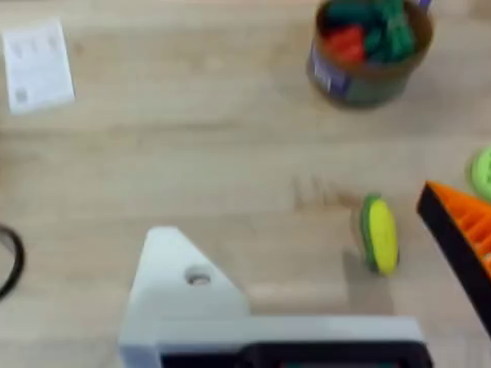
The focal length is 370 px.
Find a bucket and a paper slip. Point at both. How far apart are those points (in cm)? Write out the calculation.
Bucket: at (358, 85), depth ≈ 44.6 cm
Paper slip: at (38, 72), depth ≈ 56.5 cm
Offset across the image ≈ 45.3 cm
Depth offset = 56.5 - 44.6 = 11.9 cm
Distance = sqrt(offset across the image^2 + depth offset^2) = sqrt(45.3^2 + 11.9^2) = 46.8 cm
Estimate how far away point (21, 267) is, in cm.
44.5
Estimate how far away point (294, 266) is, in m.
0.432
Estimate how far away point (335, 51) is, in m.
0.478
